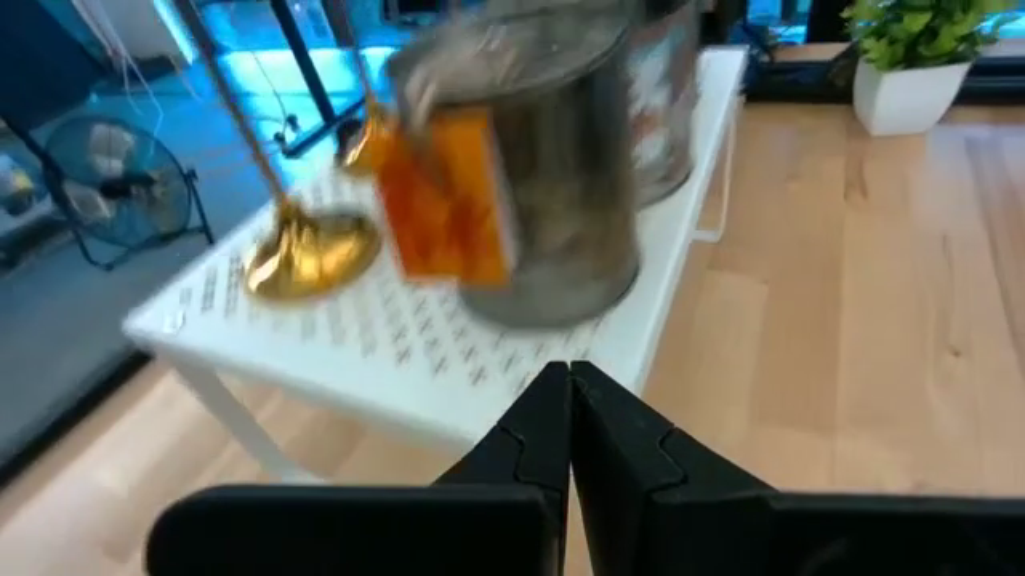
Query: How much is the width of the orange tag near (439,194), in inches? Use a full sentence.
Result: A gripper closing on the orange tag near (439,194) needs an opening of about 1.3 inches.
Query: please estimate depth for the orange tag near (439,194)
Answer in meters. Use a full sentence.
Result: The orange tag near (439,194) lies at roughly 0.143 meters from the camera.
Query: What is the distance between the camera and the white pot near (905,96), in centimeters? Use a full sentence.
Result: Measured from the camera, the white pot near (905,96) is 47.5 centimeters away.
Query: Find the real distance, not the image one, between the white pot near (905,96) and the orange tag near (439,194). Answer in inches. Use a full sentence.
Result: distance from the white pot near (905,96) to the orange tag near (439,194) is roughly 20.8 inches
